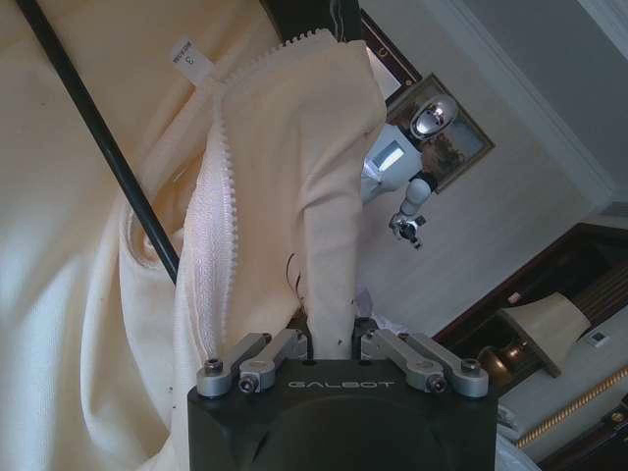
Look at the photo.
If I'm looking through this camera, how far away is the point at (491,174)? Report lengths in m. 3.221
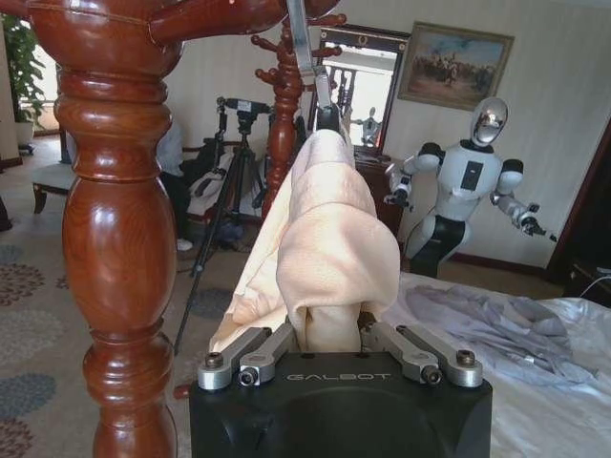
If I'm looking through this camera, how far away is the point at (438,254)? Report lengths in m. 2.314
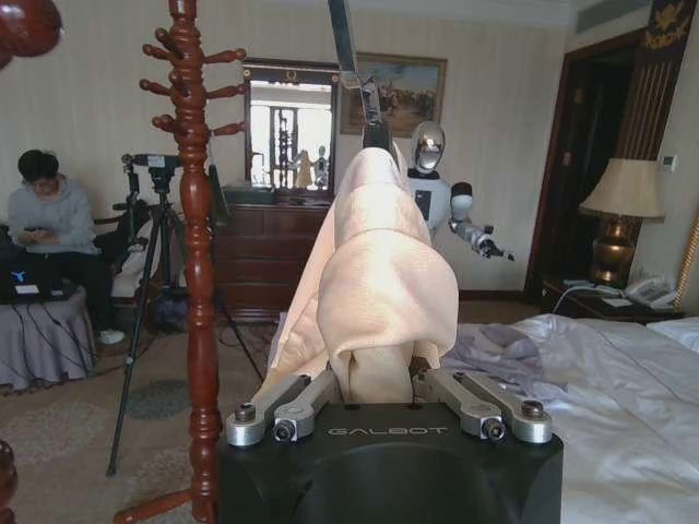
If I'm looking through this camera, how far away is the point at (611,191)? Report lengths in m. 2.391
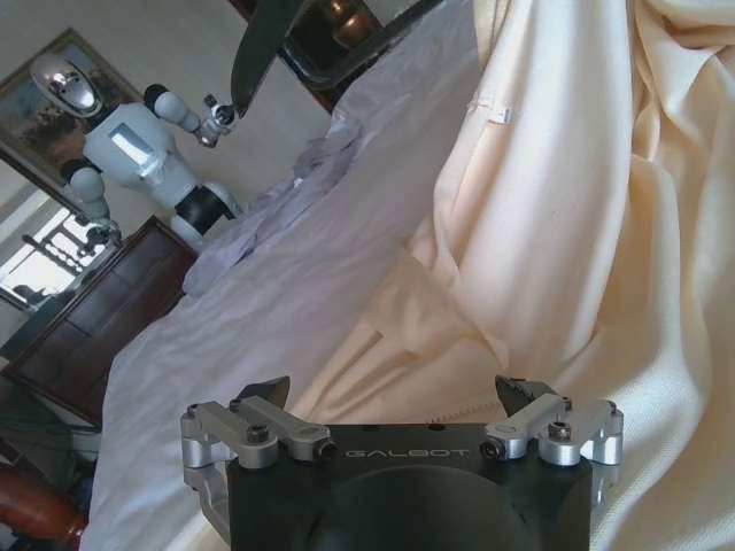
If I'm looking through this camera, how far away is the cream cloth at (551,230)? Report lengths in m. 0.301
